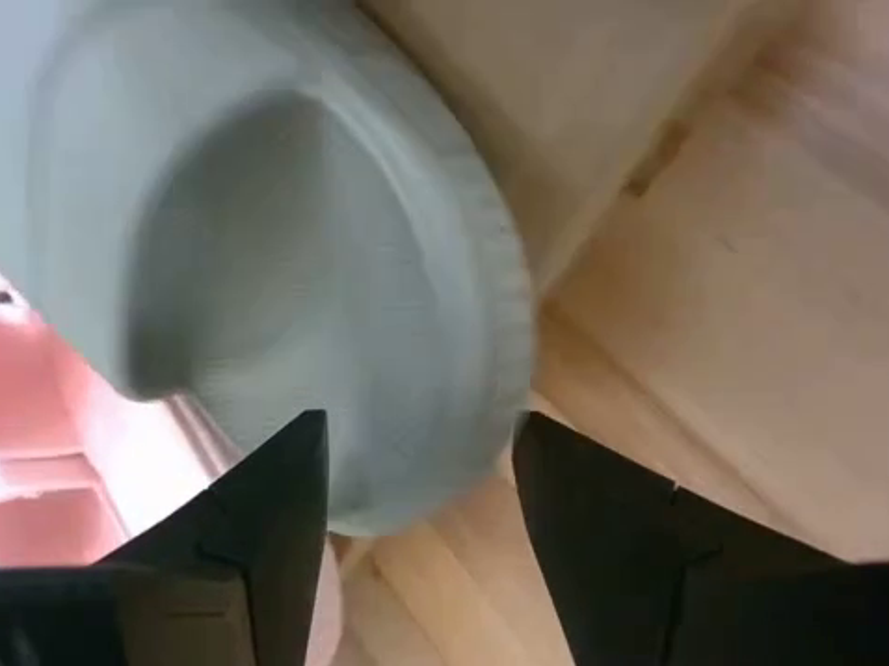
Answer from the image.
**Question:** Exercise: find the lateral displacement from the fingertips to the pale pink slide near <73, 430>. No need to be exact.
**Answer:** Left: 5 inches.

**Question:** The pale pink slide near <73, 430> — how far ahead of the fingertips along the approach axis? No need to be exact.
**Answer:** 4 inches.

